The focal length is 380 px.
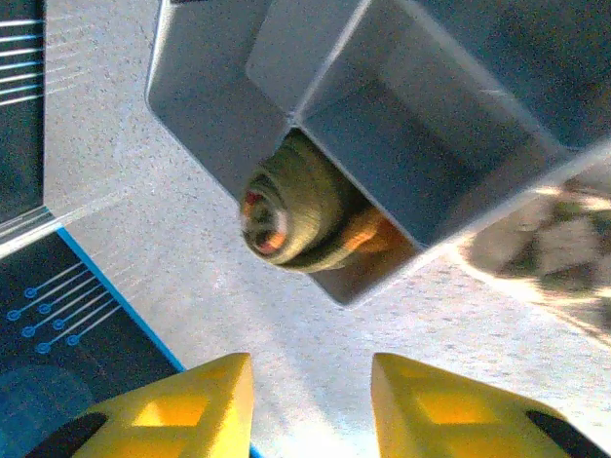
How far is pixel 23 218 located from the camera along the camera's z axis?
0.683 meters

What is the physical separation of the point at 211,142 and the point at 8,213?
2.111ft

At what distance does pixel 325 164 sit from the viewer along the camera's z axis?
0.520 feet

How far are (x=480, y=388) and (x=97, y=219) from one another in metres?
0.588

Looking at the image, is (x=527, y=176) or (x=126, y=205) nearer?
(x=527, y=176)

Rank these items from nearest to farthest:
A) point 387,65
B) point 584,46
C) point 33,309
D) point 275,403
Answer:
1. point 584,46
2. point 387,65
3. point 275,403
4. point 33,309

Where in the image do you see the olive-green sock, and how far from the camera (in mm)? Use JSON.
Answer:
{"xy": [286, 213], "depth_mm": 152}

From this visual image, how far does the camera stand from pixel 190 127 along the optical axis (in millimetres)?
210

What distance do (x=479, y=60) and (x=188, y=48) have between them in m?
0.143

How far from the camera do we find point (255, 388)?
20.84 inches

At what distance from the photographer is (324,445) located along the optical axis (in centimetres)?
49.8

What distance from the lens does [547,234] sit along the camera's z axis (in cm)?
18.4

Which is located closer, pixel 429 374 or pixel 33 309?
pixel 429 374

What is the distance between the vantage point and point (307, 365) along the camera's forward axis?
0.415m

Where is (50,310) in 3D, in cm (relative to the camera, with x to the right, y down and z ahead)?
(-45.0, 14.3, 66.7)

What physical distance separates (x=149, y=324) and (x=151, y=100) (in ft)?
1.805

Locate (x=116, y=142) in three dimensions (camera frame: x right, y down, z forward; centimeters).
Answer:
(-20.3, -9.3, 41.0)

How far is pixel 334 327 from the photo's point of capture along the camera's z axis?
0.350 meters
